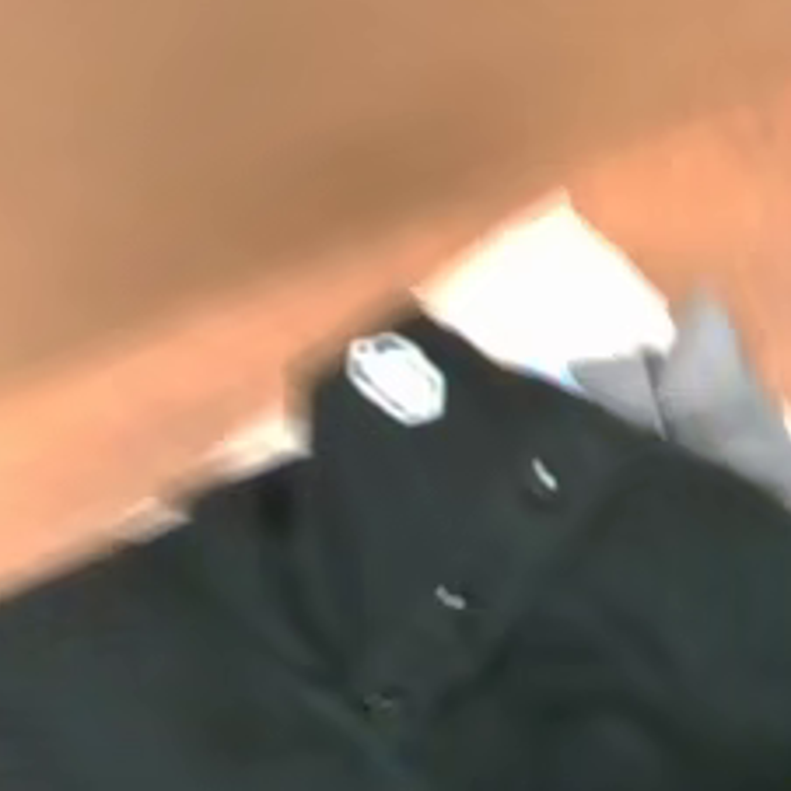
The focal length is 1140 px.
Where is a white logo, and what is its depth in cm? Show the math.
Pixel: (393, 376)
Opposite edges: (360, 341), (437, 417)
Span in the image = √((437 - 360)² + (417 - 341)²) = 108 px
True span ≈ 3.8 cm
Depth = focal length × true span / span in the image = 1140 × 3.8 / 108 = 40.1 cm
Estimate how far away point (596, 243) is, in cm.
52.5
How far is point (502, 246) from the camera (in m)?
0.538
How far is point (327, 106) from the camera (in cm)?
45.0
